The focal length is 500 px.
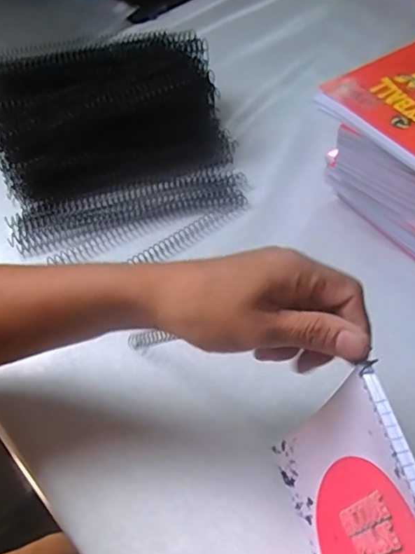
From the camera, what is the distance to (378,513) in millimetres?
288

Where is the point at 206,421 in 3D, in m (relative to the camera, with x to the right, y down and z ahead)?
(-0.003, 0.114, 0.394)

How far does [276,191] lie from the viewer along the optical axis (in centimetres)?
53.9

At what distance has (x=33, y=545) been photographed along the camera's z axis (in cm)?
48.5

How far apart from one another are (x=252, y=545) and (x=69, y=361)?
196 millimetres

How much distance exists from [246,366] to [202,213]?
6.63 inches

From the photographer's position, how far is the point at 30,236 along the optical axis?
47.7cm

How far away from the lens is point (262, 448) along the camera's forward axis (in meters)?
0.38

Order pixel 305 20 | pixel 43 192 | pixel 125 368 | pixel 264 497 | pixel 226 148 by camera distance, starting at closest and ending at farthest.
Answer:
pixel 264 497, pixel 125 368, pixel 43 192, pixel 226 148, pixel 305 20

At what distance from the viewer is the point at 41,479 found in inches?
13.91

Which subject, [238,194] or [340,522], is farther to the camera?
[238,194]

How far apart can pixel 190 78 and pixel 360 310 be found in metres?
0.34

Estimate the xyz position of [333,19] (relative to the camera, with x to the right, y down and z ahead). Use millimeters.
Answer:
(169, -354, 732)

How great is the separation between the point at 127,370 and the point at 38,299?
0.15 m

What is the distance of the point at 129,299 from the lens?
0.908 ft

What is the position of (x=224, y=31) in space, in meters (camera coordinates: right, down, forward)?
(0.018, -0.314, 0.666)

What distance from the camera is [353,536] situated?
12.27 inches

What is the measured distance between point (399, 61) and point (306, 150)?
122 mm

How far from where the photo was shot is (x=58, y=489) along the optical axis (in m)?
0.35

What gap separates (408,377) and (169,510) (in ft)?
0.72

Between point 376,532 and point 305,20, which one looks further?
point 305,20

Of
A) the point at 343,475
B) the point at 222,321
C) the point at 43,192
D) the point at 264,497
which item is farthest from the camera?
the point at 43,192

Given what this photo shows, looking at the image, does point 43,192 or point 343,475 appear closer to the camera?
point 343,475
